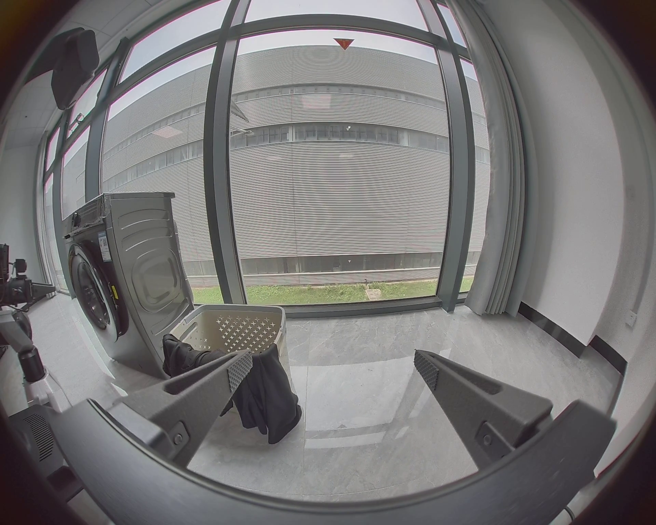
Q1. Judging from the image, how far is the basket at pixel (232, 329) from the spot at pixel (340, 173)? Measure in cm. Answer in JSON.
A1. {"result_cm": 95.7}

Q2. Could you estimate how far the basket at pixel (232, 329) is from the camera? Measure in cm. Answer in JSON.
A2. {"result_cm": 64.7}

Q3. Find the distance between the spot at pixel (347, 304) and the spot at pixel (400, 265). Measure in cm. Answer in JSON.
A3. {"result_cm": 44.4}

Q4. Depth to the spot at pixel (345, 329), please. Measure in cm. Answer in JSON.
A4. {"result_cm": 101.5}

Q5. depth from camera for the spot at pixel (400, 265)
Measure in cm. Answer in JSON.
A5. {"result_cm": 114.6}

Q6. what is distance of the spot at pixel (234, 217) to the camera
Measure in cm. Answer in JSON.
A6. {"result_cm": 98.5}

